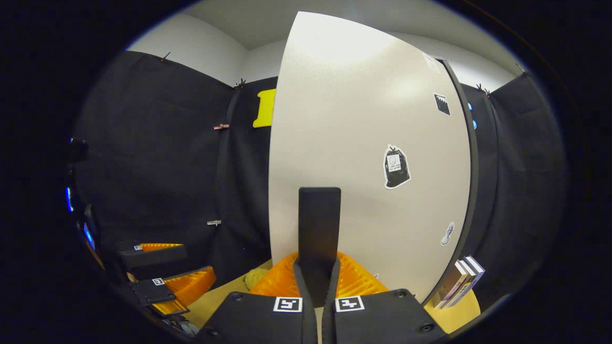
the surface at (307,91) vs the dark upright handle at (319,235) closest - The dark upright handle at (319,235)
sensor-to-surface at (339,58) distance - 17.4 centimeters
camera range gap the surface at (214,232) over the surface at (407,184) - 65.3 centimeters
